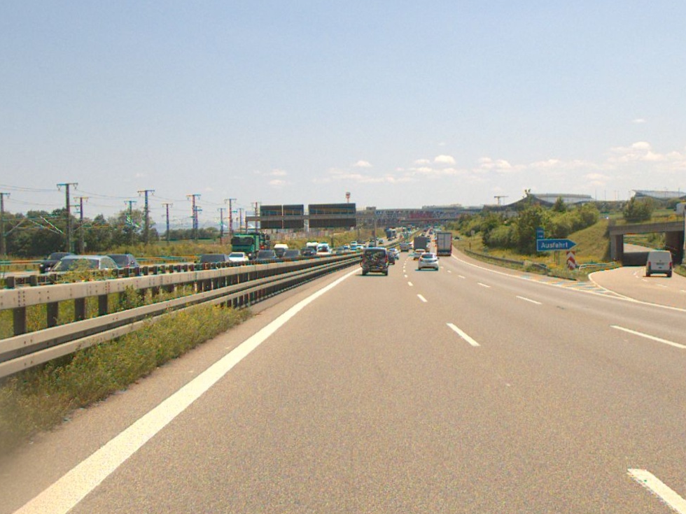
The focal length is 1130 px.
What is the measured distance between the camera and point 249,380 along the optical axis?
13.9m

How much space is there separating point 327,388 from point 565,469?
207 inches

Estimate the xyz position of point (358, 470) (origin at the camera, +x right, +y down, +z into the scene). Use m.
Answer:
(0.12, 1.46, 8.11)

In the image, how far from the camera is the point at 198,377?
14014mm

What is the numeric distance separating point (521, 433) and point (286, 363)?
6.69 meters

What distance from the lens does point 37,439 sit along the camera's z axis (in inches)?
367

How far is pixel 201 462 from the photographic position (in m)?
8.32

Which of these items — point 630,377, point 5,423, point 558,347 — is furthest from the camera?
point 558,347

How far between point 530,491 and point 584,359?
385 inches

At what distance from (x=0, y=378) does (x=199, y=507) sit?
3709 millimetres

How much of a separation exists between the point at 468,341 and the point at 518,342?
3.32 feet

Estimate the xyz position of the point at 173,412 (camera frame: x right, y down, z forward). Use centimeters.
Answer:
(-162, 143, 1094)

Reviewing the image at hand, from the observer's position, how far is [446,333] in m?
22.6

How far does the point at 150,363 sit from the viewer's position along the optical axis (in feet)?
46.9

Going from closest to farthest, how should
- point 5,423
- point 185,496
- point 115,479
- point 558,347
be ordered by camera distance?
point 185,496
point 115,479
point 5,423
point 558,347

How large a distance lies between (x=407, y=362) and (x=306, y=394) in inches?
153

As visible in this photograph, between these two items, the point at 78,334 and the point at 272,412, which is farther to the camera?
the point at 78,334

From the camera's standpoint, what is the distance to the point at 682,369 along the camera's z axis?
15.7 meters

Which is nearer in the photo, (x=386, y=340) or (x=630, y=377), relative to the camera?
(x=630, y=377)

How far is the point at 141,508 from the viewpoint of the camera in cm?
685

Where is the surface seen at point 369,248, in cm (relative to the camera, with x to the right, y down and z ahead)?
(178, -51, 7520)

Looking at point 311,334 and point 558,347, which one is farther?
point 311,334

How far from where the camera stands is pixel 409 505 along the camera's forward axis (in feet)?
23.1
